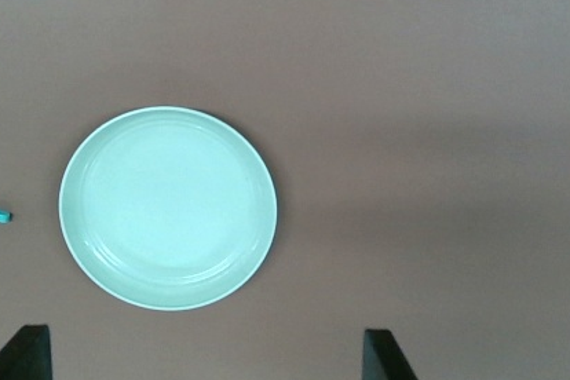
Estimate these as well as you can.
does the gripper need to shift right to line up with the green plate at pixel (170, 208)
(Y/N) N
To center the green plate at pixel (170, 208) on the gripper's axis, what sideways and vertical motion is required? left 59 millimetres, then down 38 millimetres
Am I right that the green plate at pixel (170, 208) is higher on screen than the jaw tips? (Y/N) Y
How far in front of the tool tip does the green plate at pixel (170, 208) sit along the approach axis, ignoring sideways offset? 340 millimetres
